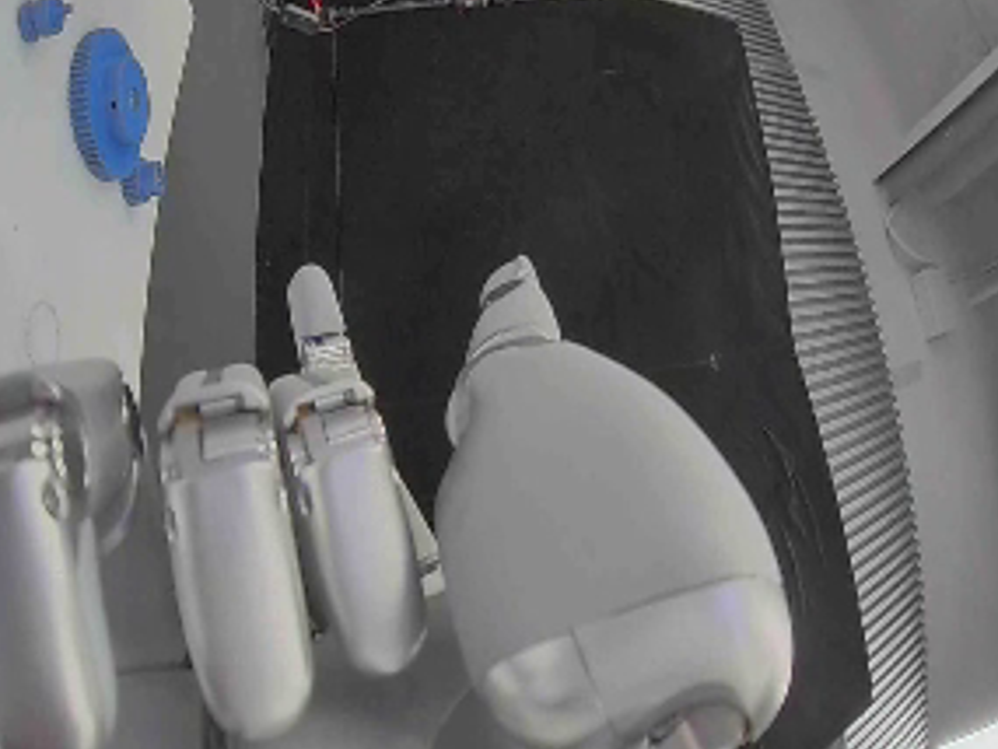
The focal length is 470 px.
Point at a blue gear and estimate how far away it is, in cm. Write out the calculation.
Location: (106, 85)
Endpoints: (110, 29), (110, 180)
Apparent size = 180 - 29 = 151 px
Actual size ~ 6.1 cm
Depth = focal length * actual size / apparent size = 470 * 6.1 / 151 = 19.0 cm
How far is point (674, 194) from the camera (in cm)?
110.8
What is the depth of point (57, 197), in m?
0.16
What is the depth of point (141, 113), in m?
0.20
